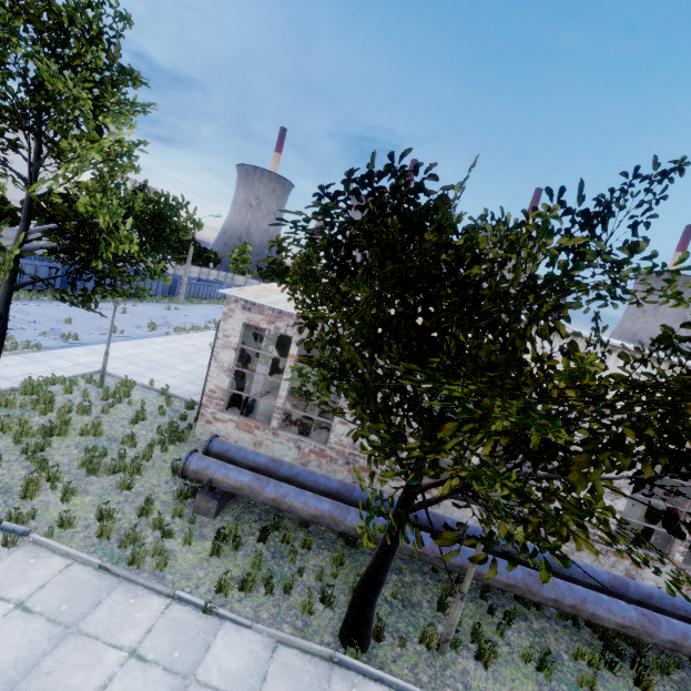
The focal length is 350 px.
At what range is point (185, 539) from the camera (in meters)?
7.57

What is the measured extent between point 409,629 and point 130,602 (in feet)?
17.1

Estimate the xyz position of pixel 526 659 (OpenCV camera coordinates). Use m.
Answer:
(3.57, 6.20, 7.03)

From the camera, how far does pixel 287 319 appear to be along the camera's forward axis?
11.2 metres

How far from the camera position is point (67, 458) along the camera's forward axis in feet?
30.4

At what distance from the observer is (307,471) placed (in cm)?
936

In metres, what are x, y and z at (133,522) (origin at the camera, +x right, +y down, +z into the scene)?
(-4.64, 3.88, 7.81)

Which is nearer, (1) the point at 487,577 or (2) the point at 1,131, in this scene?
(1) the point at 487,577

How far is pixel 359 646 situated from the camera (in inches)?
247

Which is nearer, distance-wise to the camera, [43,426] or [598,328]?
[598,328]

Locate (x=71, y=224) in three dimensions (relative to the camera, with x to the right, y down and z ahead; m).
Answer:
(-6.21, -2.74, 8.06)

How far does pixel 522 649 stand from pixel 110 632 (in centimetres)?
754

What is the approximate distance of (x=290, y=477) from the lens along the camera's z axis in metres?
9.23

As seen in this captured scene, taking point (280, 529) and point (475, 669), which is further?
point (280, 529)

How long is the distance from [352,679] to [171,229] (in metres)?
10.2

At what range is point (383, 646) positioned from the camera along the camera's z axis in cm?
659

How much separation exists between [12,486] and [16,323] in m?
14.6

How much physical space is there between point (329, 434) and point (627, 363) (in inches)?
327

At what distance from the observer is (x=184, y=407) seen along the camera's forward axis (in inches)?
548

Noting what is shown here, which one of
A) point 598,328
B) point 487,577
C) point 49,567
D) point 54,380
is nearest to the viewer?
point 487,577

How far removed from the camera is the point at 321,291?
3979 millimetres

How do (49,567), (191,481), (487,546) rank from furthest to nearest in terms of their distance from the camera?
(191,481), (49,567), (487,546)

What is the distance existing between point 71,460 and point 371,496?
9108mm
